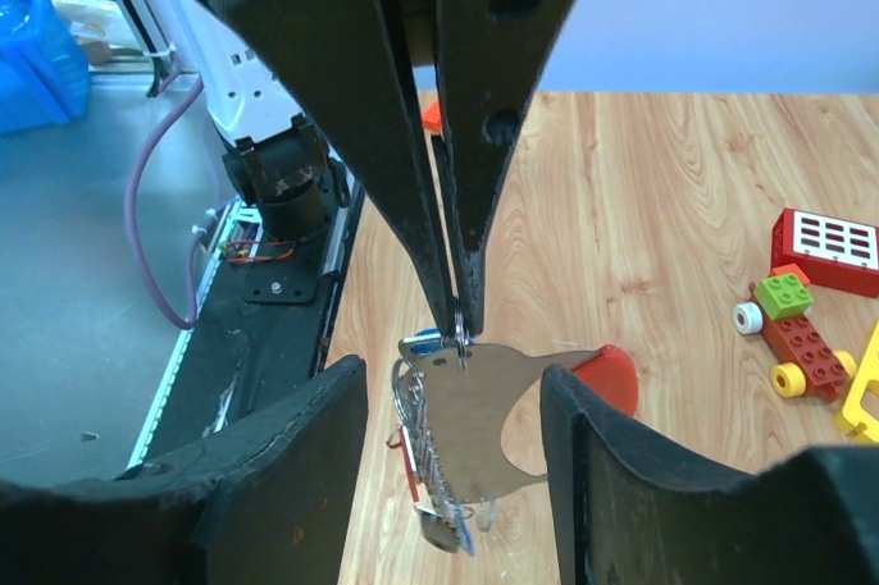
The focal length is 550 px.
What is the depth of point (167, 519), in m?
0.05
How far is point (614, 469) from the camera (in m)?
0.07
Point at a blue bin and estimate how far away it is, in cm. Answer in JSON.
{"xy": [14, 77], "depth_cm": 64.7}
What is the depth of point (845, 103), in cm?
69.2
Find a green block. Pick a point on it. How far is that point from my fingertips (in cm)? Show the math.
Where the fingertips would meet: pixel (453, 370), depth ~ 14.9 cm
Green block: pixel (784, 297), depth ~ 46.2 cm
Ahead = object depth - fingertip depth = 46.2 - 14.9 = 31.3 cm
Right of the fingertips ~ 26.8 cm
Down from the fingertips ~ -2.4 cm
Straight-line distance = sqrt(ahead**2 + right**2 + down**2) = sqrt(31.3**2 + 26.8**2 + (-2.4)**2) = 41.3 cm
